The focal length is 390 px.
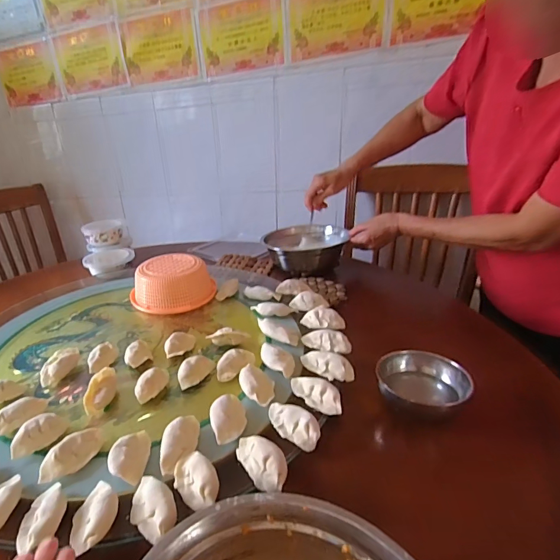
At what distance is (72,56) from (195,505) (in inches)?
58.89

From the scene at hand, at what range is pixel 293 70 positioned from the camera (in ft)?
4.083

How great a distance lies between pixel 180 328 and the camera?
659 millimetres

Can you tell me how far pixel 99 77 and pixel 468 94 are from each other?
1.119 meters

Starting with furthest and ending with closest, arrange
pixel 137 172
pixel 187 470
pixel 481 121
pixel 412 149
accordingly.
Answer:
pixel 137 172
pixel 412 149
pixel 481 121
pixel 187 470

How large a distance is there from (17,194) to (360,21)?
1249mm

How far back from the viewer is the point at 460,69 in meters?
0.891

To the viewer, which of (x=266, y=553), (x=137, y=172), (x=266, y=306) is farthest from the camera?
(x=137, y=172)

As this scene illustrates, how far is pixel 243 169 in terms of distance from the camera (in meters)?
1.387

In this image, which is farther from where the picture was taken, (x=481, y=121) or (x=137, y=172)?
(x=137, y=172)

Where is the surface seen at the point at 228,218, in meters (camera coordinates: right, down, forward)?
(-0.200, -0.220, 1.458)

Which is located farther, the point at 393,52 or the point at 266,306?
the point at 393,52

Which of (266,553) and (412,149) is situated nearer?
(266,553)

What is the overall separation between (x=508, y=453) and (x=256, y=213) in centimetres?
109.7

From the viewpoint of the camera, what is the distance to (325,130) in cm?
130.9

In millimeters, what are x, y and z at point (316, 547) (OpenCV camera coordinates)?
(31, 241, 343)

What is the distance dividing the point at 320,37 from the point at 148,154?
65.4 cm

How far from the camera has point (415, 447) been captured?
519 millimetres

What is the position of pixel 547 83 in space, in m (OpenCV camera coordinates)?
(0.402, -0.299, 0.729)

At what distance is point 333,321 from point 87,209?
121.9cm

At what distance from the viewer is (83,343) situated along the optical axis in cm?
61.0

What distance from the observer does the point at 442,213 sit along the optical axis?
1.288 metres

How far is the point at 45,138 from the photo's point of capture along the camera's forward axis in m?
1.409
